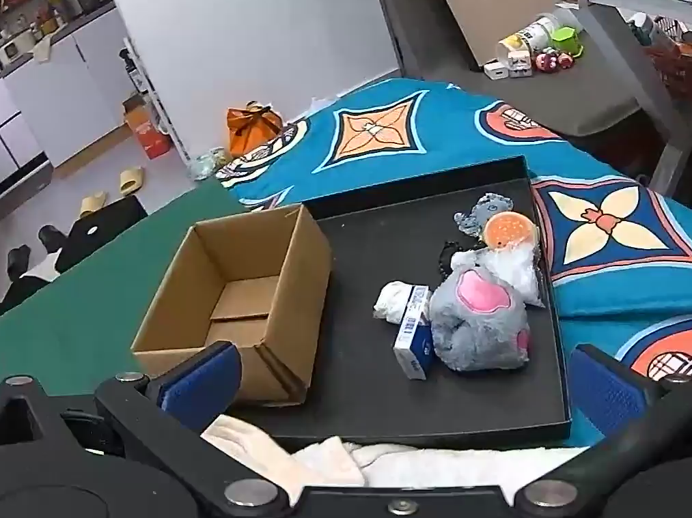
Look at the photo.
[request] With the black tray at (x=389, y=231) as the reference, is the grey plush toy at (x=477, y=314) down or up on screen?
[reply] down
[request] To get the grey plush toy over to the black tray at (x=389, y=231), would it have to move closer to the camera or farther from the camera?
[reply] farther
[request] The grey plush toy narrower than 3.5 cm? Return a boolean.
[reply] false
